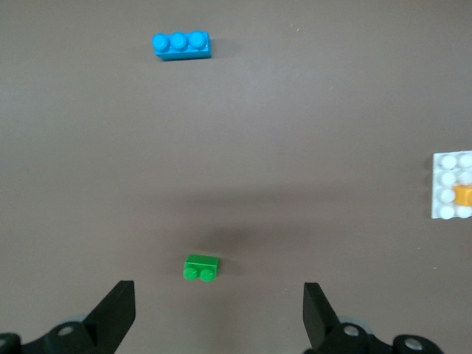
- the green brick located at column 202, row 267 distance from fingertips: 16 inches
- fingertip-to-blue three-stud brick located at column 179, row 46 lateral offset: left 4 inches
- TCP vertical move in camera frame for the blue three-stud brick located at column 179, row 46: up
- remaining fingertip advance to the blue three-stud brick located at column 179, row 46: 13 inches
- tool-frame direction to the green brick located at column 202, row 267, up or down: down
